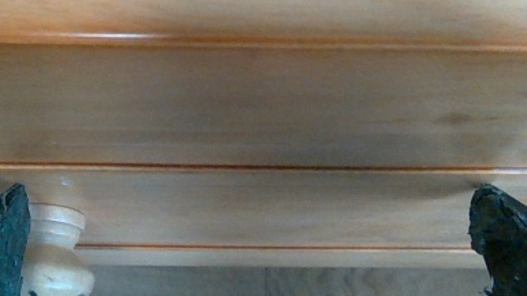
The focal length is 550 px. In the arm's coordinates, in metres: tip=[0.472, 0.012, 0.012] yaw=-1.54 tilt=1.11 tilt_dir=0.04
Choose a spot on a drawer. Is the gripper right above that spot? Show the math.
Drawer: at (197, 82)
Spot straight below the gripper: (239, 197)
Offset right in the image: about -0.007 m
Offset up in the image: about -0.001 m
Image right, in the arm's axes = (cos(yaw), sin(yaw)) = (cos(-1.54), sin(-1.54)) = (0.031, -1.000)
Image up, in the arm's axes = (-sin(yaw), cos(yaw)) = (1.000, 0.031)
Move = offset right * image right + offset up * image up = -0.007 * (0.031, -1.000) + (-0.001) * (1.000, 0.031) = (-0.001, 0.007) m
Goal = tip + move = (0.472, 0.012) + (-0.001, 0.007) = (0.471, 0.019) m
Distance to move = sqrt((-0.001)^2 + 0.007^2) = 0.007 m
Lined up (within 0.02 m)? 0.007 < 0.02, so yes
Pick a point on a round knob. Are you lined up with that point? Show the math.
Round knob: at (52, 262)
Spot straight below the gripper: (239, 197)
Offset right in the image: about -0.035 m
Offset up in the image: about -0.010 m
Image right, in the arm's axes = (cos(yaw), sin(yaw)) = (cos(-1.54), sin(-1.54)) = (0.031, -1.000)
Image up, in the arm's axes = (-sin(yaw), cos(yaw)) = (1.000, 0.031)
Move = offset right * image right + offset up * image up = -0.035 * (0.031, -1.000) + (-0.010) * (1.000, 0.031) = (-0.011, 0.035) m
Goal = tip + move = (0.472, 0.012) + (-0.011, 0.035) = (0.461, 0.047) m
Distance to move = sqrt((-0.011)^2 + 0.035^2) = 0.037 m
Lined up (within 0.02 m)? 0.037 >= 0.02, so no
